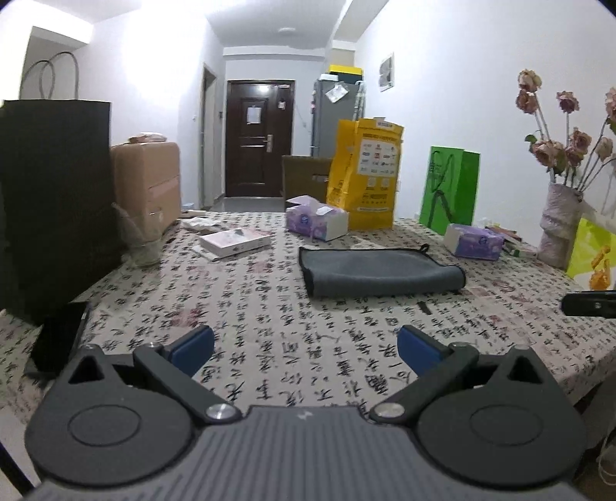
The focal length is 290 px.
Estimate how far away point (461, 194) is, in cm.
72.9
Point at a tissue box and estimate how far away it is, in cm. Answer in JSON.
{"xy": [311, 218], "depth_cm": 67.4}
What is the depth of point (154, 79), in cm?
222.2
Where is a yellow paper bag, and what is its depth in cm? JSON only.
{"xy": [364, 169], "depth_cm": 69.7}
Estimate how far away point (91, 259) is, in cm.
39.3
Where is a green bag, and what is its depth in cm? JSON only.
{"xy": [450, 192], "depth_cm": 75.0}
